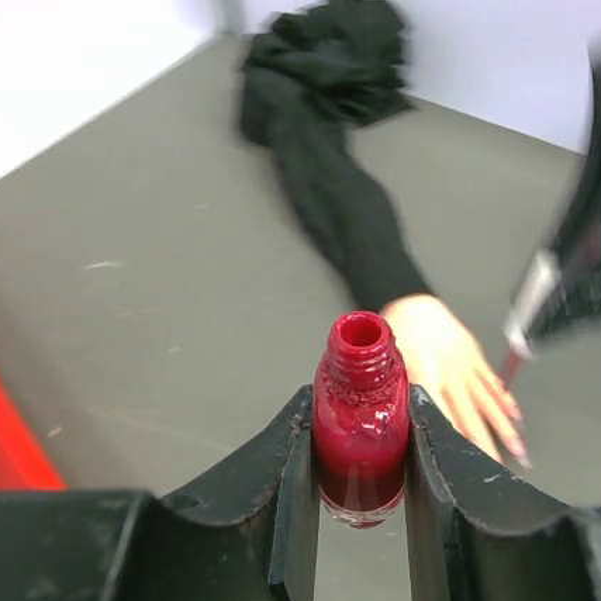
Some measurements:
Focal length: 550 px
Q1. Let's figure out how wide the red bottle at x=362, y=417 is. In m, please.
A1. I'd estimate 0.019 m.

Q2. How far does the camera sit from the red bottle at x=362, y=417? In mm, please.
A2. I'd estimate 105 mm.

